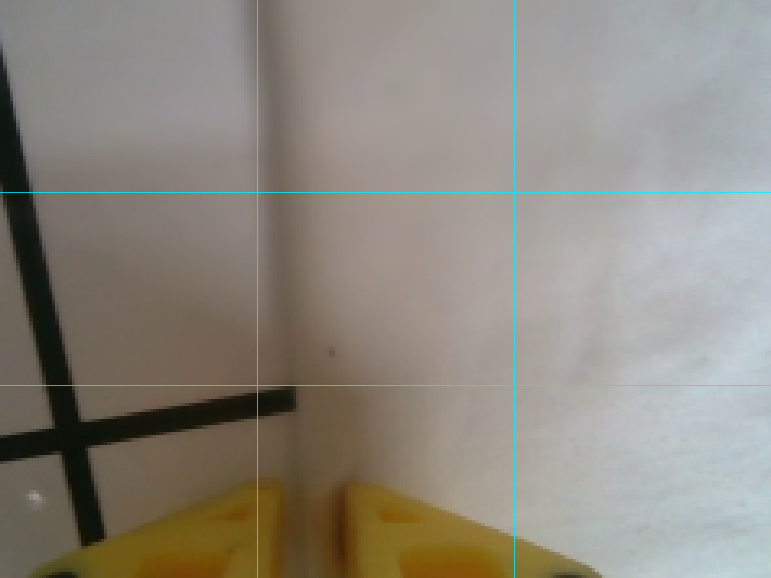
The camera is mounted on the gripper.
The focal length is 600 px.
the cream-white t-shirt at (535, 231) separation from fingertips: 5.5 centimeters
